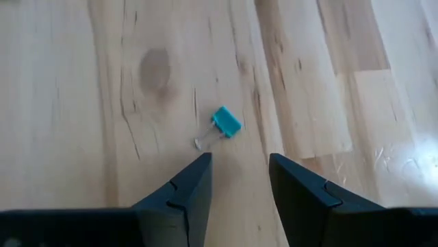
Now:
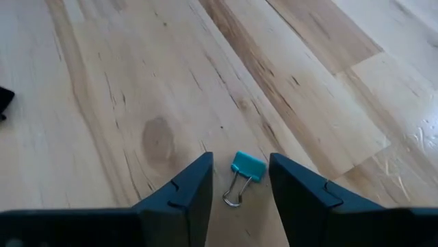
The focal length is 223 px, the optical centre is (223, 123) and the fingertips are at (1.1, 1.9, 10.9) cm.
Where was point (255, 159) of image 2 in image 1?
[235, 118]
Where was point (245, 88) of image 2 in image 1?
[252, 52]
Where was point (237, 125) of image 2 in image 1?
[231, 83]
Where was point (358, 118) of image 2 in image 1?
[337, 119]
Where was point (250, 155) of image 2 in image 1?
[232, 113]
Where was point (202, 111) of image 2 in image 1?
[205, 59]
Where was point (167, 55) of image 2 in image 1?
out of view
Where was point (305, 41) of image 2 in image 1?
[325, 30]
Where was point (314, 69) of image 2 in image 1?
[321, 61]
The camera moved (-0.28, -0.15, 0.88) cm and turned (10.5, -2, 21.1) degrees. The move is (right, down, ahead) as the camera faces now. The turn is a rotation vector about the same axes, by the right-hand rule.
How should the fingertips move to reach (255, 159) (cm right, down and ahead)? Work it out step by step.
Match in image 1: (235, 118)
Lens distortion: small
With the camera's turn undone = (235, 118) rotated by (-10.5, 2, -21.1) degrees = (248, 153)
Shift in x = 248 − 255 = -7 px, too small to triangulate
Estimated depth ≈ 11.1 cm
Right of the camera = (x − centre x) × depth / focal length = (255 − 223) × 11.1 / 223 = 1.6 cm
Down from the camera = (y − centre y) × depth / focal length = (159 − 123) × 11.1 / 223 = 1.8 cm
From the fingertips = (right, down, depth) − fingertips = (1.6, 1.8, 11.1) − (1.1, 1.9, 10.9) = (0.5, -0.1, 0.2) cm
Is that point where the fingertips would close? yes
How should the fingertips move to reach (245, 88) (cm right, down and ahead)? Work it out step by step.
Match in image 1: (252, 52)
Lens distortion: small
With the camera's turn undone = (252, 52) rotated by (-10.5, 2, -21.1) degrees = (239, 87)
Shift in x = 239 − 245 = -6 px, too small to triangulate
Estimated depth ≈ 13.1 cm
Right of the camera = (x − centre x) × depth / focal length = (245 − 223) × 13.1 / 223 = 1.3 cm
Down from the camera = (y − centre y) × depth / focal length = (88 − 123) × 13.1 / 223 = -2.1 cm
From the fingertips = (right, down, depth) − fingertips = (1.3, -2.1, 13.1) − (1.1, 1.9, 10.9) = (0.2, -4.0, 2.2) cm
Is that point where the fingertips would close? no
